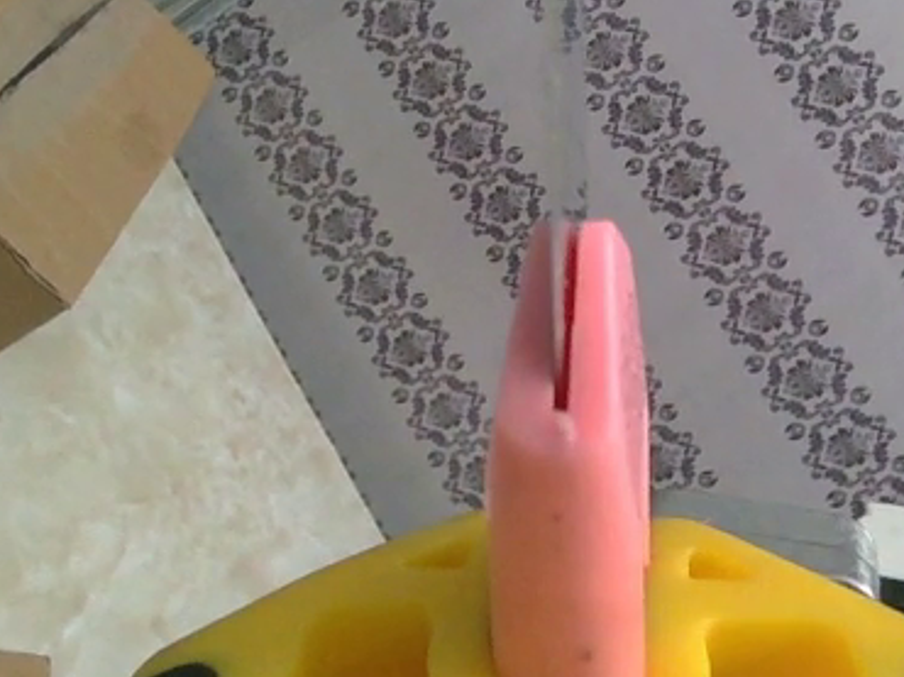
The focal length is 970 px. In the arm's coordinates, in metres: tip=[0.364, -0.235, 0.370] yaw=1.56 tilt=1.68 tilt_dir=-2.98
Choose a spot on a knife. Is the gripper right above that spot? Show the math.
Knife: pixel (572, 453)
Going straight down, the gripper lands: below the picture
Offset right in the picture ≈ -0.025 m
Offset up in the picture ≈ -0.030 m (measured parallel to the ground, though from here the point appears above the landing spot)
Picture right, in the arm's axes = (cos(yaw), sin(yaw)) = (cos(1.56), sin(1.56)) = (0.011, 1.000)
Picture up, in the arm's axes = (-sin(yaw), cos(yaw)) = (-1.000, 0.011)
Move = offset right × picture right + offset up × picture up = -0.025 × (0.011, 1.000) + (-0.030) × (-1.000, 0.011) = (0.030, -0.025) m
Goal = tip + move = (0.364, -0.235) + (0.030, -0.025) = (0.394, -0.260) m
Distance to move = √(0.030² + (-0.025)²) = 0.039 m
Lined up (within 0.02 m)? 0.039 ≥ 0.02, so no
